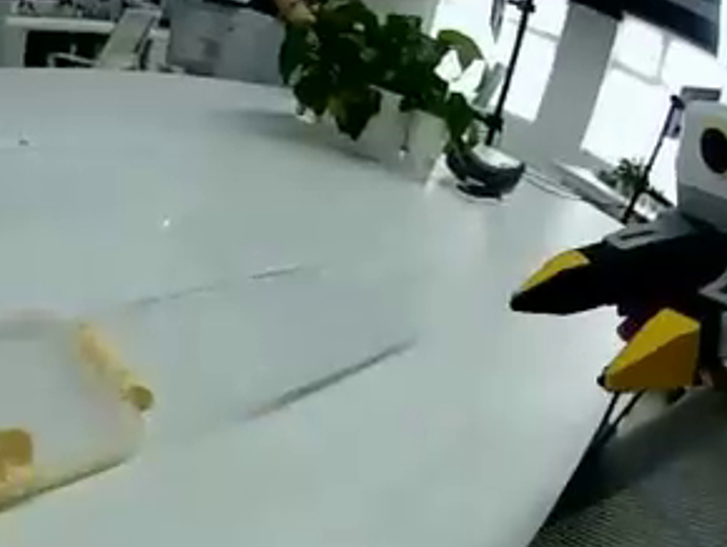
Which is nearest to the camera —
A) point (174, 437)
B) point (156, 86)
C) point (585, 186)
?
point (174, 437)

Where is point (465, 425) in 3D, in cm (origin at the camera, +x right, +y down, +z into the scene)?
(6.6, 9.1, 31.9)

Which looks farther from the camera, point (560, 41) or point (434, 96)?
point (560, 41)

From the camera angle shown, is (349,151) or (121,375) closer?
(121,375)

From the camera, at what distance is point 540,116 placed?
5624 millimetres

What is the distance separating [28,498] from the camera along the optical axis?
0.159 metres

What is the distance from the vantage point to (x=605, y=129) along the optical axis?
530.8 cm

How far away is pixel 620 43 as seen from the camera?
16.767 feet

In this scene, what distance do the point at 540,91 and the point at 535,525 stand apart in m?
6.097

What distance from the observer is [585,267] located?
0.257 m

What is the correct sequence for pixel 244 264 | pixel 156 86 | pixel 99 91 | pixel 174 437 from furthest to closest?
pixel 156 86, pixel 99 91, pixel 244 264, pixel 174 437

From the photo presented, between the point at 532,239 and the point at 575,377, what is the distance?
431 millimetres

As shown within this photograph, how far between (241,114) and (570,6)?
19.100 feet

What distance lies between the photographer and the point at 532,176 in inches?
65.96

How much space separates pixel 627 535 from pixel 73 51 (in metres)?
3.777

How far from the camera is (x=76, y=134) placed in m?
0.569

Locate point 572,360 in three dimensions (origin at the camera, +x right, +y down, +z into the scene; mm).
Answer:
(204, 75, 478)

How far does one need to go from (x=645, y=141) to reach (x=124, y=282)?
601.7cm

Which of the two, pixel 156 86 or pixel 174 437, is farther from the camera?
pixel 156 86

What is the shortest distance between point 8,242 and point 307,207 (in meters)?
0.320

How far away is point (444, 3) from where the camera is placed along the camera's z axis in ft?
19.228

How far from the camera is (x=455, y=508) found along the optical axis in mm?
250

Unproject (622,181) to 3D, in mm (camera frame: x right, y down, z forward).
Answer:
(2241, -799, 4084)
